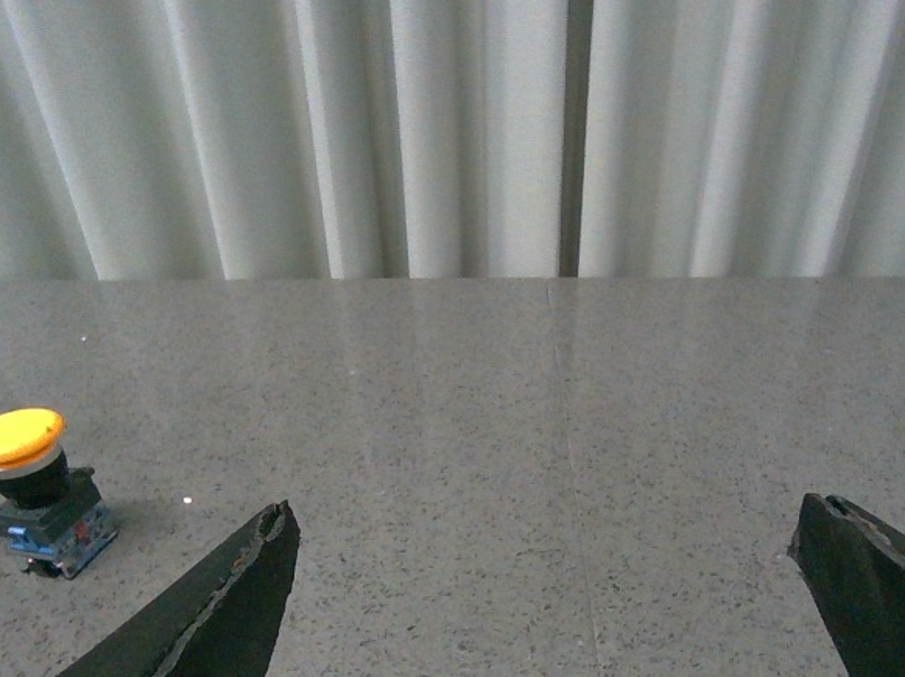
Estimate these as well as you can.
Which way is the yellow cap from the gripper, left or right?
Left

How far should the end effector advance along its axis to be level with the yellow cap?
Around 135 mm

